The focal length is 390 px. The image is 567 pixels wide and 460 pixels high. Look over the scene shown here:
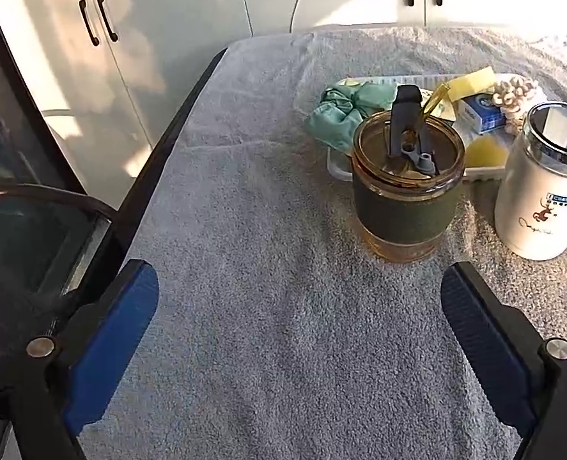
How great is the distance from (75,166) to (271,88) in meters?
0.996

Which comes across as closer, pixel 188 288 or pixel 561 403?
pixel 561 403

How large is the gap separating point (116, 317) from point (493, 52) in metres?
0.681

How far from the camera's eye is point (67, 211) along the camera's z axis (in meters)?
1.357

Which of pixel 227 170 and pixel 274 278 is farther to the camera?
pixel 227 170

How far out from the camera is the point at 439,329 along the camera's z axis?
29.4 centimetres

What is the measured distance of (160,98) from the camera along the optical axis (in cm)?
97.1

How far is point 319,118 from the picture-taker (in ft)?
1.251

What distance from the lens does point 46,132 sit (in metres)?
1.131

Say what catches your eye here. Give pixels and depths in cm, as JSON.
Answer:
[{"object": "bench", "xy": [301, 390], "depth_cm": 28.6}]

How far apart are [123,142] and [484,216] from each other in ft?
3.483

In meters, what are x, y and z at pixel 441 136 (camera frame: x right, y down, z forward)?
(0.124, -0.070, 0.286)

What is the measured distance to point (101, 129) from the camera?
1096mm

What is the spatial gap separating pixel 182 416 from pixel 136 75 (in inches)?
35.17

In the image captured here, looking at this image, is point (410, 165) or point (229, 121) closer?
point (410, 165)

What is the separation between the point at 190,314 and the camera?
1.136 feet

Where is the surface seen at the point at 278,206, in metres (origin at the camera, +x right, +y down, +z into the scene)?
(-0.005, -0.025, 0.414)

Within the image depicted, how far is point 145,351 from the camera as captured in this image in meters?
0.326
